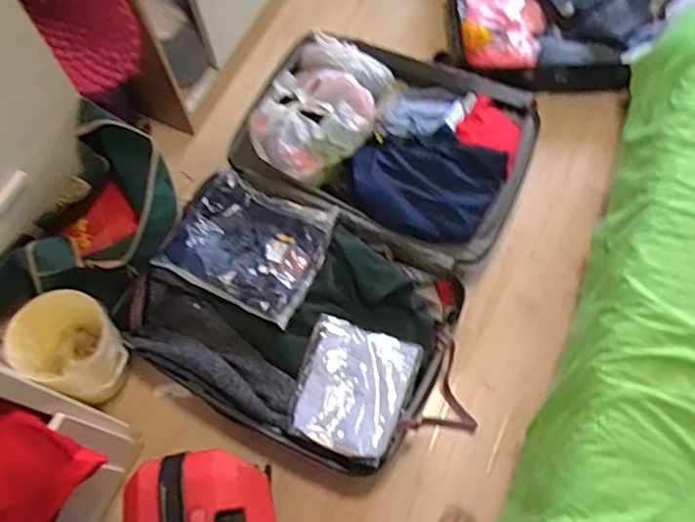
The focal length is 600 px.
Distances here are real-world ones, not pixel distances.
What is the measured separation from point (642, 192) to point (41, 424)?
131.8 centimetres

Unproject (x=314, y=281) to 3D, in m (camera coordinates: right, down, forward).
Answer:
(-0.082, 0.050, 1.507)

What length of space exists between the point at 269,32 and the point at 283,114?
1.643 ft

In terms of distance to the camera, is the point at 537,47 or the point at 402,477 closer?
the point at 402,477

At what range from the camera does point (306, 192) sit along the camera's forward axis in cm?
162.8

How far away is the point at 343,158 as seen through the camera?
64.36 inches

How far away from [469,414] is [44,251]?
1119 millimetres

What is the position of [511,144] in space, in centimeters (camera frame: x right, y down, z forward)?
(43.8, -31.2, 160.6)

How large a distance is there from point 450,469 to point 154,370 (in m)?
0.79

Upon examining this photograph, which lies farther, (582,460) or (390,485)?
(390,485)

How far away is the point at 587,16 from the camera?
1.86 metres

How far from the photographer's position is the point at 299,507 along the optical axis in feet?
4.76

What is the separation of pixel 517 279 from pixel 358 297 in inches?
18.45

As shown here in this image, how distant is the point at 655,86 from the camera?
1532mm

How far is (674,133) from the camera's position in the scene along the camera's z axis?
1342 mm

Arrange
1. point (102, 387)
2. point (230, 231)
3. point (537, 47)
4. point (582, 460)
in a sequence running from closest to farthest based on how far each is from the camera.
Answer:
point (582, 460) < point (102, 387) < point (230, 231) < point (537, 47)

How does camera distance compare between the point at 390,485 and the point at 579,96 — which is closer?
the point at 390,485

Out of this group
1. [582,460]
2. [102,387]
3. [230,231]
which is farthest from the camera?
[230,231]

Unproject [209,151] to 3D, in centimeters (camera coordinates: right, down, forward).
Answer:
(-43.7, -34.7, 189.5)

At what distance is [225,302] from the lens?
1.51 meters

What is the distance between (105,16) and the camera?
1.45 m

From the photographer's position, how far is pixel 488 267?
1659mm

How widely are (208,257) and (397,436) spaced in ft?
2.10
